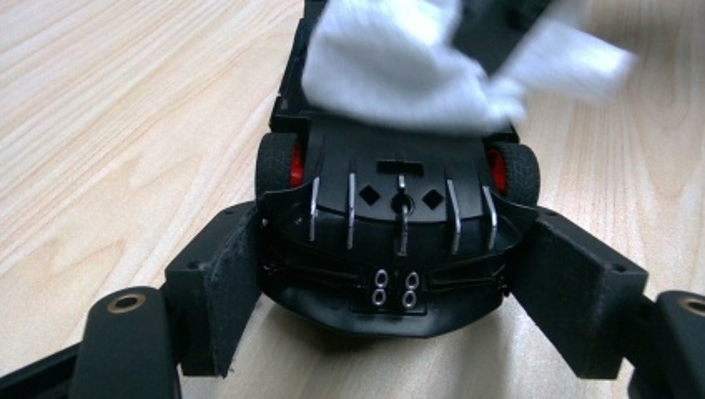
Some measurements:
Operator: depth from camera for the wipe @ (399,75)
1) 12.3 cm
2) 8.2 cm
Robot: 2
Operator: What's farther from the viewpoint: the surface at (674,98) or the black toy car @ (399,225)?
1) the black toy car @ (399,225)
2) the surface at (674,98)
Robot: 2
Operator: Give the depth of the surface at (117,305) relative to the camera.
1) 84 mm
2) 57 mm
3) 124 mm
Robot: 2
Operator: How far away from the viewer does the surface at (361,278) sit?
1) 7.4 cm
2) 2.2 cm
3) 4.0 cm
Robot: 1
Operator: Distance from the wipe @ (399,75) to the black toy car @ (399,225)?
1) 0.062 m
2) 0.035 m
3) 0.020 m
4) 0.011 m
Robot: 2
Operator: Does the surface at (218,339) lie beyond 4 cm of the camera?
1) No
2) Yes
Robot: 2
